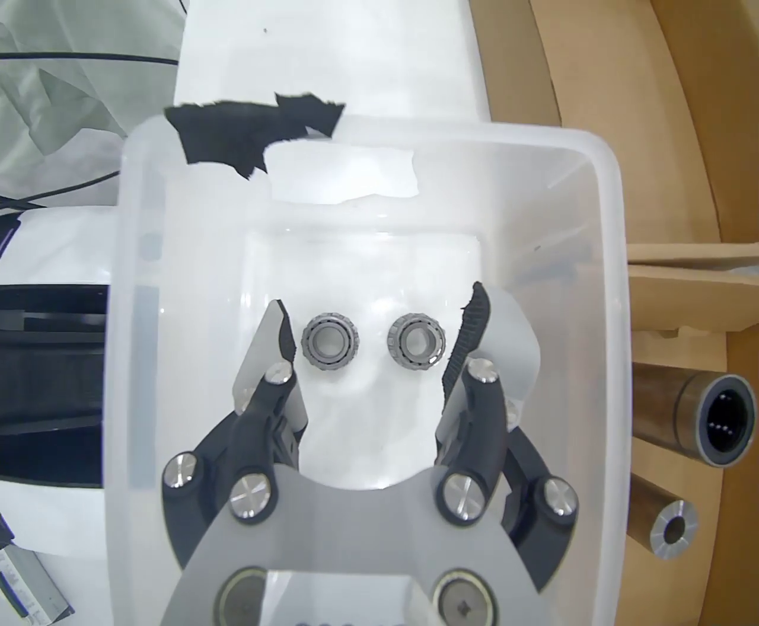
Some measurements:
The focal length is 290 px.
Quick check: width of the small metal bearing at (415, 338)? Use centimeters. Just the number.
3.8

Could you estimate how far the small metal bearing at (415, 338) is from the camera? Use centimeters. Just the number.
19.4

